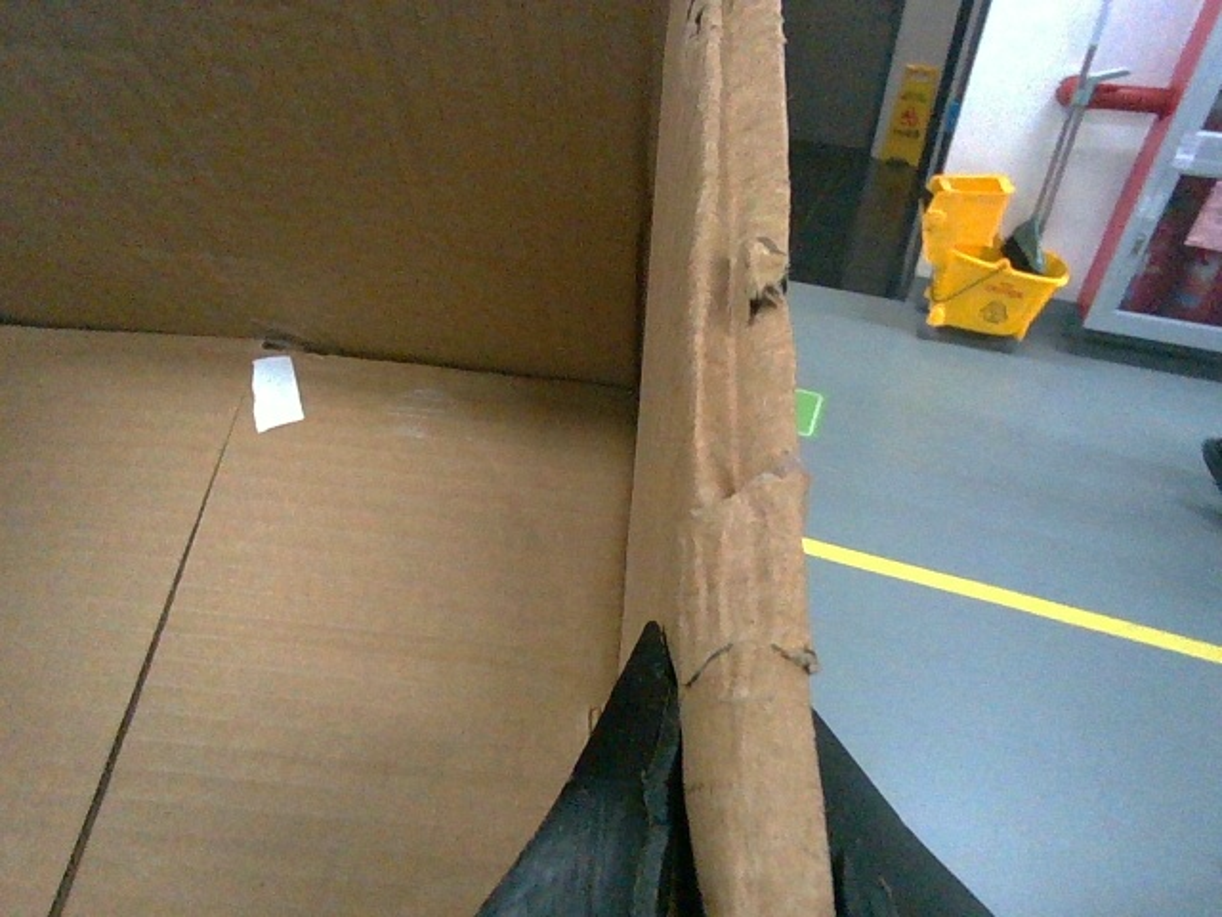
The depth of the small white sticker is 28.7 cm.
A grasp on the small white sticker requires a jaw opening of about 1.7 cm.
